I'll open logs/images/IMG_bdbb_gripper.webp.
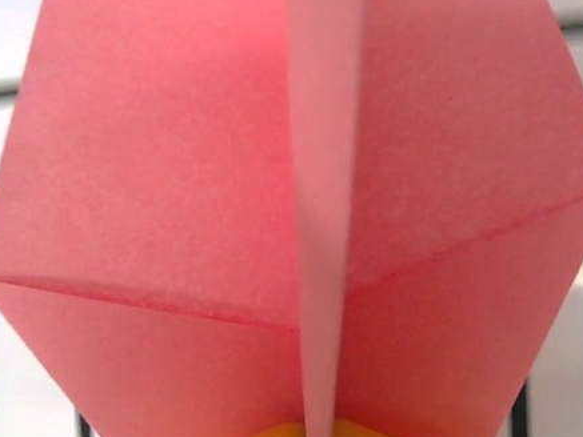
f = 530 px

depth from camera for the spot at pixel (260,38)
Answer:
Somewhere near 7.4 centimetres.
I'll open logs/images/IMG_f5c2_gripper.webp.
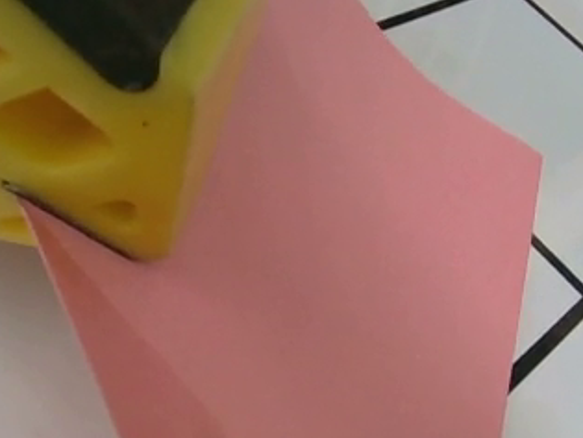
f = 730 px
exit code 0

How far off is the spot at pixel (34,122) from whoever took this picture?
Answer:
6.3 centimetres.
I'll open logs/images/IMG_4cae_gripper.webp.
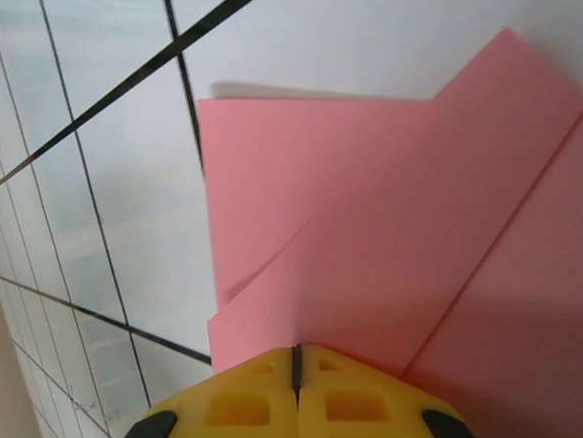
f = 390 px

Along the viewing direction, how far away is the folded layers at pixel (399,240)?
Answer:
Around 7.1 centimetres.
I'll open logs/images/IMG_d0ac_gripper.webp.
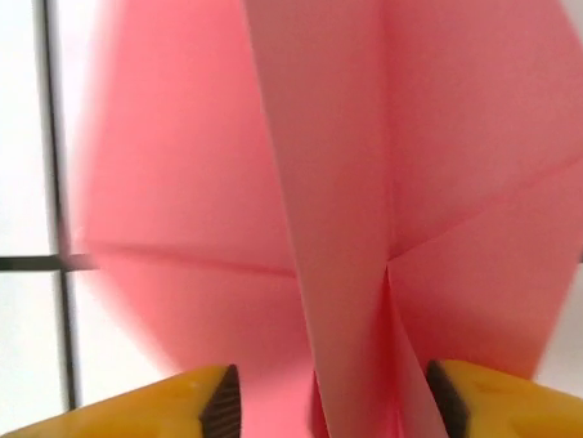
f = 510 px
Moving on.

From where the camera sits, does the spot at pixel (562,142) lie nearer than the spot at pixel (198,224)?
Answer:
Yes
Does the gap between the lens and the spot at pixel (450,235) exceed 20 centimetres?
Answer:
No
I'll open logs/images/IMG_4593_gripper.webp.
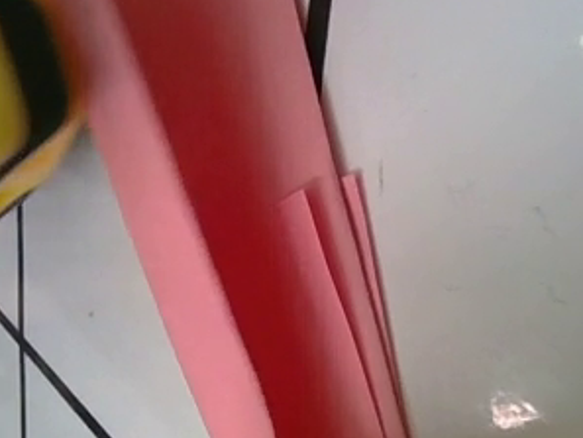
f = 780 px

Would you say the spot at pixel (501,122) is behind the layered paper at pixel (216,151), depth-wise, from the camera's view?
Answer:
No
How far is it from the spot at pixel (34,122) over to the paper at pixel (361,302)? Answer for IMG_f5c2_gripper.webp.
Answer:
About 8.8 centimetres.
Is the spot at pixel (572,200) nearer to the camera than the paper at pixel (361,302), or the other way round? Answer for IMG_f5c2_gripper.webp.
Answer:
The paper at pixel (361,302) is the nearer one.
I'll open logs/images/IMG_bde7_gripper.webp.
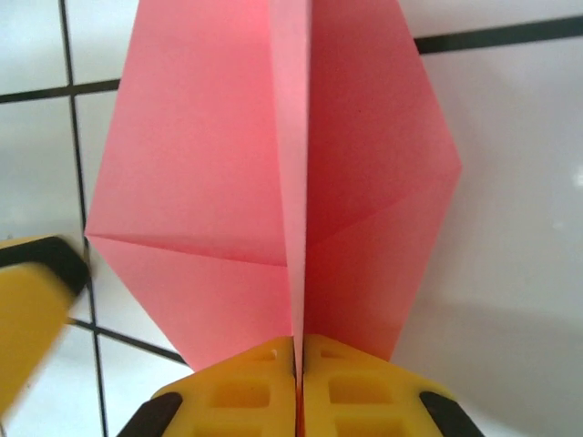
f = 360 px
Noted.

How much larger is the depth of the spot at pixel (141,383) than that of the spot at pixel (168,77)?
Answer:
5.5 centimetres.
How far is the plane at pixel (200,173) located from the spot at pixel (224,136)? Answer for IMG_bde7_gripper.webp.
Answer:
That's roughly 1.1 centimetres.
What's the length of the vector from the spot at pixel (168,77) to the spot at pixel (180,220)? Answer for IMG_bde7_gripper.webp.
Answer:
3.8 centimetres or so.
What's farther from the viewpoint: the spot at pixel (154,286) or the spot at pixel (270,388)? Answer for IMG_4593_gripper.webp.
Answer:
The spot at pixel (154,286) is deeper.
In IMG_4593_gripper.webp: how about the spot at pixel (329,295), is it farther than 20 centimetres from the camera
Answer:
No
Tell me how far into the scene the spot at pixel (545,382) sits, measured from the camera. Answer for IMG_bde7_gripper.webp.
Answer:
Maybe 8.1 centimetres.
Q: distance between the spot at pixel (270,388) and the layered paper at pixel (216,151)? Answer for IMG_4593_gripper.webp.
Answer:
Around 2.9 centimetres.
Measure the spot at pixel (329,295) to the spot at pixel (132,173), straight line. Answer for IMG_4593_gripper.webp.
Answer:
I'd say 3.6 centimetres.
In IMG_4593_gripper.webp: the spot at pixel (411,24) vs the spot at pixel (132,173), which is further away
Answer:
The more distant is the spot at pixel (132,173).
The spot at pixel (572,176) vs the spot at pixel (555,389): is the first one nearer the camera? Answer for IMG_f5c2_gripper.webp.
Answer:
No
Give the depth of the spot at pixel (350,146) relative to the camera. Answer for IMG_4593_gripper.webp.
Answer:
The camera is 8.7 centimetres from the spot at pixel (350,146).
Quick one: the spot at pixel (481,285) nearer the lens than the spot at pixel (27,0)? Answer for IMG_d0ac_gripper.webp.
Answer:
Yes
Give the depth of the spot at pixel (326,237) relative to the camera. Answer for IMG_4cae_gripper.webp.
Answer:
It's roughly 8.2 centimetres from the lens.
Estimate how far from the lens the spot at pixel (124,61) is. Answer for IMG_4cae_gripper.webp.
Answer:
13.2 centimetres or so.
